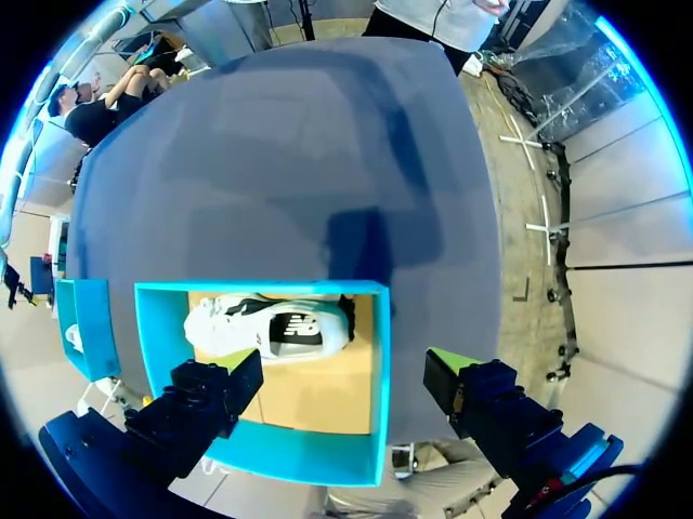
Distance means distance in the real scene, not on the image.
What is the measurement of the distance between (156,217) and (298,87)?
0.44 meters

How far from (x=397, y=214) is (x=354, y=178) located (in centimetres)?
9.5

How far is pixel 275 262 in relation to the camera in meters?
0.37

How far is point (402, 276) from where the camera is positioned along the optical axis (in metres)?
0.36

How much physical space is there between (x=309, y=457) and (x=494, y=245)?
49.0 cm

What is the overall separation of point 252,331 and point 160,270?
330 mm

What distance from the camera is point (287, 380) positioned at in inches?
14.10

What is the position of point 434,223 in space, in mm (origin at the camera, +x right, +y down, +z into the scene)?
(151, -69, 359)

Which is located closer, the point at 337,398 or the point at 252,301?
the point at 252,301

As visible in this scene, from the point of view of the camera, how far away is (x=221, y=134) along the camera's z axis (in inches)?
15.48

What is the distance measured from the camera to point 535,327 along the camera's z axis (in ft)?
3.46

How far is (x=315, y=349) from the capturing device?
29.9cm

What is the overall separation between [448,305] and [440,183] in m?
0.21

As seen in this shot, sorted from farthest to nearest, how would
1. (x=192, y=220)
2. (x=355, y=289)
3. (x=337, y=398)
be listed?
(x=192, y=220), (x=337, y=398), (x=355, y=289)

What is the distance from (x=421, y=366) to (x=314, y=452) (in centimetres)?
24.3

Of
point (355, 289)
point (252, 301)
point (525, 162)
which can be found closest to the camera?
point (355, 289)

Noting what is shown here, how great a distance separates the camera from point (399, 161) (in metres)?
0.37

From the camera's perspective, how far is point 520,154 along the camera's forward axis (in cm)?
109.2

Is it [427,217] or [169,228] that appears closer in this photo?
[427,217]

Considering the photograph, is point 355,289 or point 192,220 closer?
point 355,289

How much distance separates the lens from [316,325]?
318 mm

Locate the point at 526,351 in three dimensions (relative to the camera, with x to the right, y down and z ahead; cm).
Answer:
(118.0, 56.8, 105.3)

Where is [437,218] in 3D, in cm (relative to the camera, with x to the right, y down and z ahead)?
(15.7, -7.7, 35.9)
